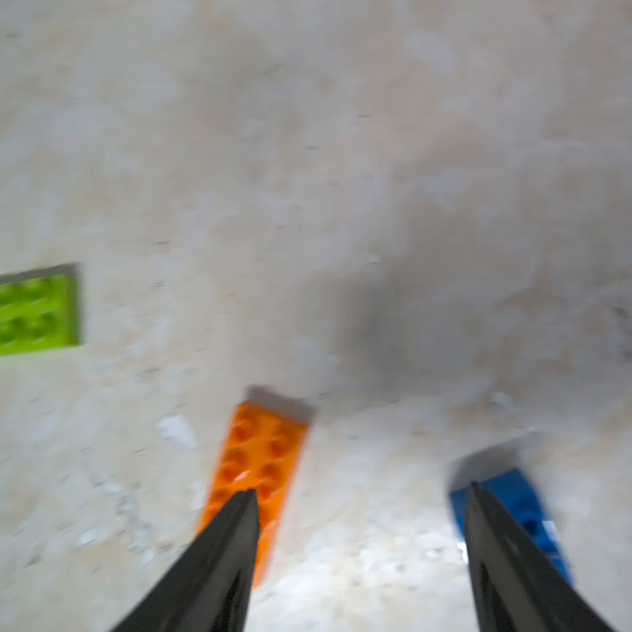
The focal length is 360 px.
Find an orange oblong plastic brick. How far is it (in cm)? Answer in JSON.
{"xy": [263, 446], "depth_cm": 14.1}
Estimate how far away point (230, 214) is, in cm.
15.9
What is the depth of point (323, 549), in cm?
14.7
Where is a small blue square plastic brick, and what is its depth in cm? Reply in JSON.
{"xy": [509, 485], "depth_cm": 13.4}
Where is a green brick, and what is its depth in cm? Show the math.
Position in the image: (7, 319)
Edge pixels: (2, 284), (12, 353)
Size in the image = √((12 - 2)² + (353 - 284)²) = 70 px
Actual size ≈ 3.0 cm
Depth = focal length × actual size / size in the image = 360 × 3.0 / 70 = 15.4 cm
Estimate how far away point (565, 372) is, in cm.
13.9
